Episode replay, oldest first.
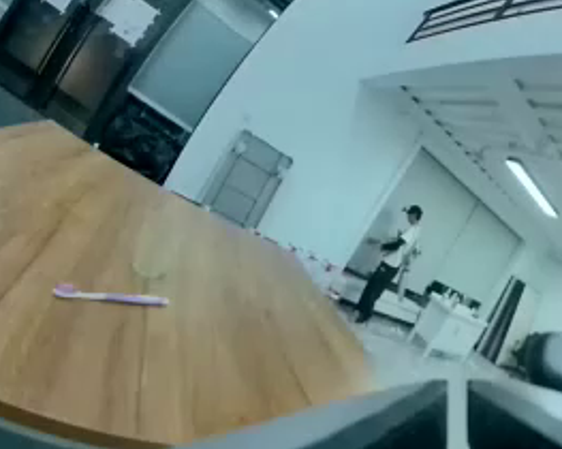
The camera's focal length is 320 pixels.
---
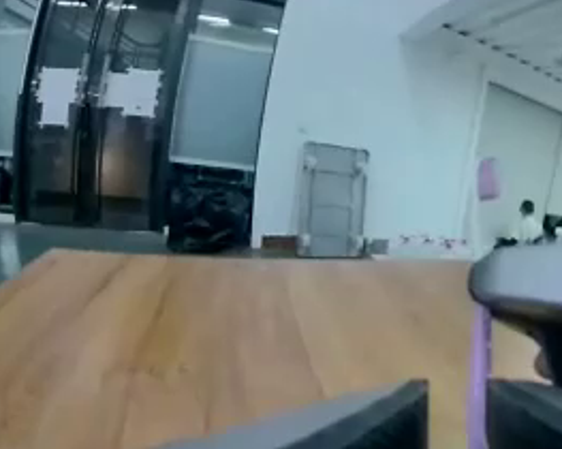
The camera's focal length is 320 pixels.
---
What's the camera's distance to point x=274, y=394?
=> 0.31 m.
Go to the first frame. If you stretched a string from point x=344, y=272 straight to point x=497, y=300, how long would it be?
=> 3.25 m.
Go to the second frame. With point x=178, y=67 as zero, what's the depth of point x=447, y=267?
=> -2.26 m.
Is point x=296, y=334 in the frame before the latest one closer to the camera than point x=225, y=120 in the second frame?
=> Yes.
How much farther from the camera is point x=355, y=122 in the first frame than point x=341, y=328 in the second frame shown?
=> 3.00 m.
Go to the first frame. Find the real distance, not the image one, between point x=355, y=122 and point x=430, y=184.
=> 1.45 m.
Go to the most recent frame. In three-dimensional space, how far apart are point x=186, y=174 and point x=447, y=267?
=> 2.81 m.
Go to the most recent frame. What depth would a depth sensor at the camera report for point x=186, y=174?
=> 3.15 m.
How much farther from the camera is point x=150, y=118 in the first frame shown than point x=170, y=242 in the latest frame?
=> 0.52 m.
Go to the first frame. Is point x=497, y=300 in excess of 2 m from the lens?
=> Yes.
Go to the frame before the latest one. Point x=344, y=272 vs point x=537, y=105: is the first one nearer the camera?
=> No.
